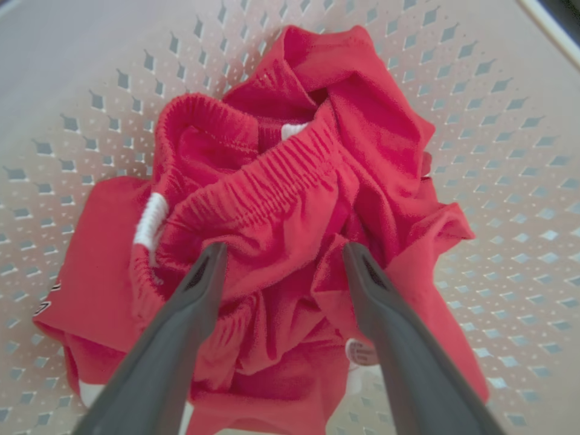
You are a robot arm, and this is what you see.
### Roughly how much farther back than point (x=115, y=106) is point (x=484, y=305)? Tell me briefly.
5.9 cm more distance.

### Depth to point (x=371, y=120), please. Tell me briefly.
Around 12.0 cm.

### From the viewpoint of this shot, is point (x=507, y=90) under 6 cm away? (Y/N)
N

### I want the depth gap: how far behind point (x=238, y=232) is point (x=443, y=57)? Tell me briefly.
3.8 cm.

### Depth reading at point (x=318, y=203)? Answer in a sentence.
I'd say 10.3 cm.

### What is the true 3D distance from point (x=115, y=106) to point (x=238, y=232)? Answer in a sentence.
They're about 6.8 cm apart.

